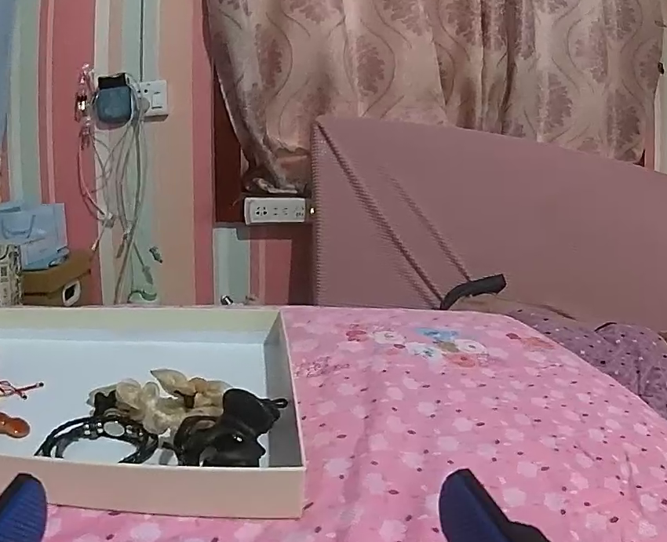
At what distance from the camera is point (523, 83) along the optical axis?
47.29 inches

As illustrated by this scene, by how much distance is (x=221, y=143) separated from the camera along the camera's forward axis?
1.12 metres

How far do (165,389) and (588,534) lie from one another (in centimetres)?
27.8

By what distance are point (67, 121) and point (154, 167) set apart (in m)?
0.26

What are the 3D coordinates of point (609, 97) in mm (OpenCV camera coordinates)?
(880, -555, 1268)

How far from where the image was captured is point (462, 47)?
1.16 m

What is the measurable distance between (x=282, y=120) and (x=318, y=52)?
196mm

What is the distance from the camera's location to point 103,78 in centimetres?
101.0

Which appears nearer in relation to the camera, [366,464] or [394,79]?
[366,464]

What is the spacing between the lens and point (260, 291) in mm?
1223

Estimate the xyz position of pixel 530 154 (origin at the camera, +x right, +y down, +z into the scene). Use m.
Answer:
(0.541, -0.322, 1.219)

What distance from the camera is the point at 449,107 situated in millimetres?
1211

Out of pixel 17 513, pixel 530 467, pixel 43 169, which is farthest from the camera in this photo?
pixel 43 169

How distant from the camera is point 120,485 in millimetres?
208

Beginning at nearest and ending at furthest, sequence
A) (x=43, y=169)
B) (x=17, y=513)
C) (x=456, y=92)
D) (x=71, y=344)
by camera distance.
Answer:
(x=17, y=513) → (x=71, y=344) → (x=43, y=169) → (x=456, y=92)

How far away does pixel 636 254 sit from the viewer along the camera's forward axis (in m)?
1.29

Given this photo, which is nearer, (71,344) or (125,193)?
(71,344)

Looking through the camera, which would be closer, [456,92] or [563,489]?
[563,489]

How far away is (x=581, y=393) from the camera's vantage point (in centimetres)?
38.7

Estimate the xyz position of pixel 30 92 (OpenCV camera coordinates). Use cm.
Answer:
(-73.2, -48.3, 99.4)

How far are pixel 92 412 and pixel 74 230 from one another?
0.95m

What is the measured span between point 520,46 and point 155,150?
99.5cm

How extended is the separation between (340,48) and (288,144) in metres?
0.28
